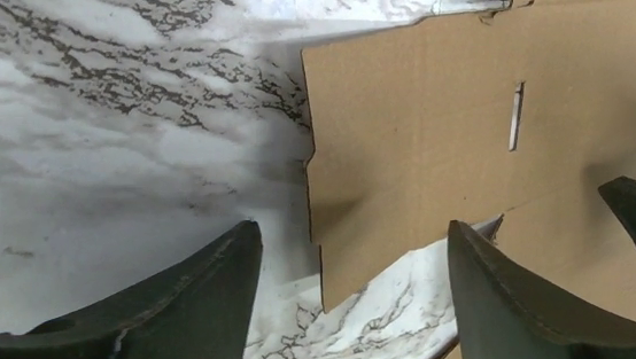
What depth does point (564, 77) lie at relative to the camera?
0.205 meters

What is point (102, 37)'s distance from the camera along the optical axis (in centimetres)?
11.7

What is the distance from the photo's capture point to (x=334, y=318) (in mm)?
188

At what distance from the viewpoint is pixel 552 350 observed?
0.059 metres

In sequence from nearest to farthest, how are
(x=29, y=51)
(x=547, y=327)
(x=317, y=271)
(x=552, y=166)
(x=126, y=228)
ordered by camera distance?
(x=547, y=327), (x=29, y=51), (x=126, y=228), (x=317, y=271), (x=552, y=166)

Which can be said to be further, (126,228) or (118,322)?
(126,228)

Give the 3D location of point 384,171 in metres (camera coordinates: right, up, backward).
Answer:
(0.023, 0.003, -0.168)

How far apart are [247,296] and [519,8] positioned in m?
0.139

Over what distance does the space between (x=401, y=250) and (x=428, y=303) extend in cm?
4.2

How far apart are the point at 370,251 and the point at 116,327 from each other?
11.2cm

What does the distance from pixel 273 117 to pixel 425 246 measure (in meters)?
0.088

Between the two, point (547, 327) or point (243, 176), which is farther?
point (243, 176)

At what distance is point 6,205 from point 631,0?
0.814 ft

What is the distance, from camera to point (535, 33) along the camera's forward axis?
186 millimetres

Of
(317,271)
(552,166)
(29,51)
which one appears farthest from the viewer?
(552,166)

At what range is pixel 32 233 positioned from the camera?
0.412 ft

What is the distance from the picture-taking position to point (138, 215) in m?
0.137

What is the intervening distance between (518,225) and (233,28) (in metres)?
0.162

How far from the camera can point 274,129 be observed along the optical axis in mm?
147

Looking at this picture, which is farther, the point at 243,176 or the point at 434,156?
the point at 434,156

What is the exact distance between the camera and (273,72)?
0.141 meters

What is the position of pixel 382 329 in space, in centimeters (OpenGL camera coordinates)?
(2.7, -6.2, -20.5)

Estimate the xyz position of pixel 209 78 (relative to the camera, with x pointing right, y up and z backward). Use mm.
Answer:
(-28, 26, -132)
